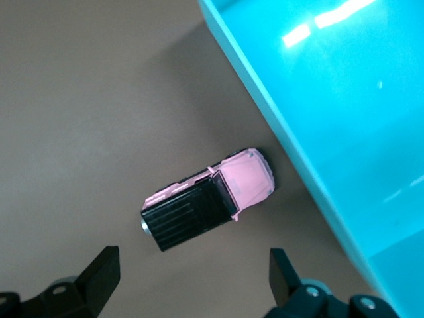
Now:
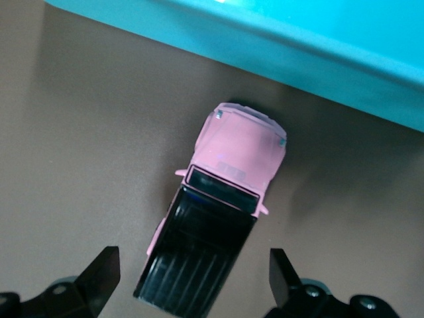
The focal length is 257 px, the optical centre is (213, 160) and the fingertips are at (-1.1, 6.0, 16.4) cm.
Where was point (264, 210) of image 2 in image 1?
[236, 218]
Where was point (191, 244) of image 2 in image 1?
[192, 208]
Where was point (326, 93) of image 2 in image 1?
[308, 190]
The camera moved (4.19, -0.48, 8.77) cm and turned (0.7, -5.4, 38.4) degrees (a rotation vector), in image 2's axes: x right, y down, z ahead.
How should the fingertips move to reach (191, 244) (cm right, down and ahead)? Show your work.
Match in image 1: (192, 208)
Lens distortion: small
Without the rotation = (192, 208) rotated by (-0.7, 5.4, -38.4) degrees = (250, 206)
Parallax in x = 250 − 191 = 59 px
Pixels from centre = 250 − 213 = 37 px
Depth = (focal length × move right − pixels from centre × move ahead) / parallax = (257 × 4.19 − 37 × 8.77) / 59 = (1076.83 − 324.49) / 59 = 752.34 / 59 = 12.8 cm
Right of the camera = (x − centre x) × depth / focal length = (191 − 213) × 12.8 / 257 = -1.1 cm
Down from the camera = (y − centre y) × depth / focal length = (244 − 160) × 12.8 / 257 = 4.2 cm
Offset = (right, down, depth) − fingertips = (-1.1, 4.2, 12.8) − (-1.1, 6.0, 16.4) = (0.0, -1.8, -3.6) cm
Between the fingers? no
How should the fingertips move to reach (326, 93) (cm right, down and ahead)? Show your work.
Match in image 1: (308, 190)
Lens distortion: small, but the point shifts too little to triangulate reliably
Depth ≈ 14.4 cm
Right of the camera = (x − centre x) × depth / focal length = (326 − 213) × 14.4 / 257 = 6.3 cm
Down from the camera = (y − centre y) × depth / focal length = (93 − 160) × 14.4 / 257 = -3.8 cm
Offset = (right, down, depth) − fingertips = (6.3, -3.8, 14.4) − (-1.1, 6.0, 16.4) = (7.4, -9.8, -2.0) cm
Between the fingers? no
